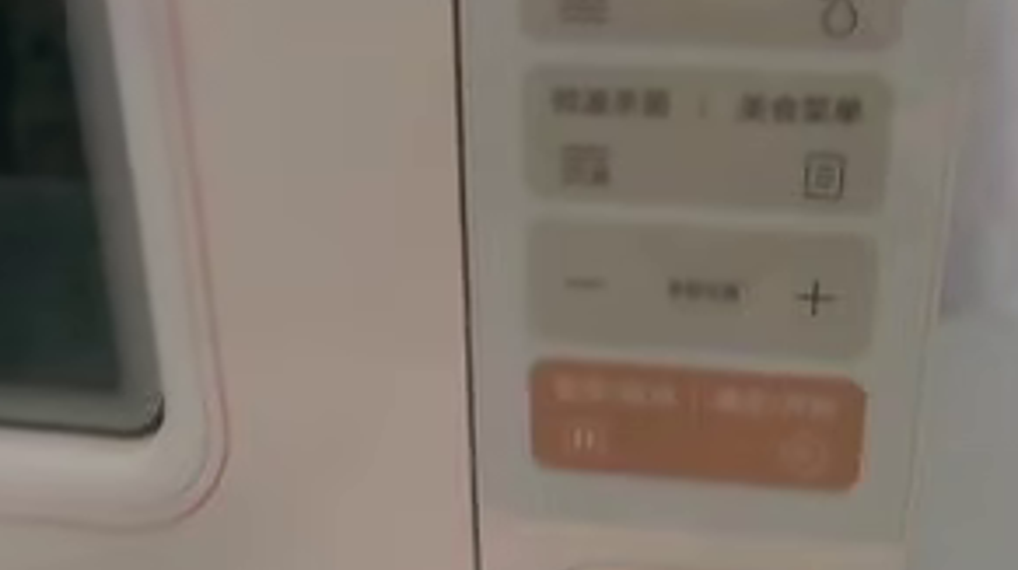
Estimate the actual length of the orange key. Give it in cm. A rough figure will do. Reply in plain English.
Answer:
End to end, the orange key spans about 6 cm.
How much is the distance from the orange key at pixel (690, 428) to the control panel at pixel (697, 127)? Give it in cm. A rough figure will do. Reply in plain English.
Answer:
The estimated distance from the control panel to the orange key is 6 cm.
